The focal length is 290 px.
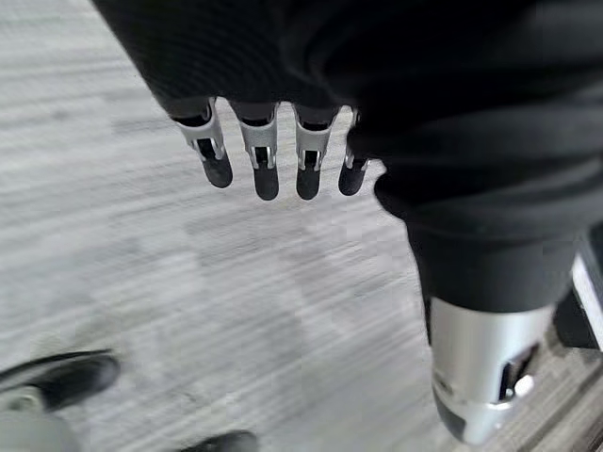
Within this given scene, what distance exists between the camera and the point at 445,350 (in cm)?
7.8

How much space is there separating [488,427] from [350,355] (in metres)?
0.544

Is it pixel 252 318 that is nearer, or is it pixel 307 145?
pixel 307 145

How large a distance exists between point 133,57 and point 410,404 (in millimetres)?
718

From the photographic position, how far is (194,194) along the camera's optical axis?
0.550 meters

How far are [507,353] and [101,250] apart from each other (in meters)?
0.561

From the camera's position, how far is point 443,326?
0.076 meters

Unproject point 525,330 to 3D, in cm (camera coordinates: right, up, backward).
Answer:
(4.9, -2.0, -6.6)

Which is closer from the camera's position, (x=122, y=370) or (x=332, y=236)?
(x=122, y=370)

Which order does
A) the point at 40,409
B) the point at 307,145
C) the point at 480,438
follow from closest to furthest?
the point at 480,438 → the point at 307,145 → the point at 40,409

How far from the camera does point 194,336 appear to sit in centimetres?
50.1

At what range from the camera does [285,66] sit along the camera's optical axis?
0.066 m

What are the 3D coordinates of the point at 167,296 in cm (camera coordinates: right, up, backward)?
(-23.8, -9.0, -50.0)

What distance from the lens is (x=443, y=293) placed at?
0.235 ft

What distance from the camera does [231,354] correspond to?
0.515 meters

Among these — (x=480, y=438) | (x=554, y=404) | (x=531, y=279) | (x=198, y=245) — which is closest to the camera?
(x=531, y=279)

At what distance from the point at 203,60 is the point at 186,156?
1.795 ft

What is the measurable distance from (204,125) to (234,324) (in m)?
0.454

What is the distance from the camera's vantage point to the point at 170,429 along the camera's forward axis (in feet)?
1.519

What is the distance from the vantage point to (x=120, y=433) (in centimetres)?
43.8

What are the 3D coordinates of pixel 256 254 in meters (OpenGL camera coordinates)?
(-0.099, -0.023, -0.569)

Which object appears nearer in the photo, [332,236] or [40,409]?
[40,409]

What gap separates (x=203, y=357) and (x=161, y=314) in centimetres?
10.0
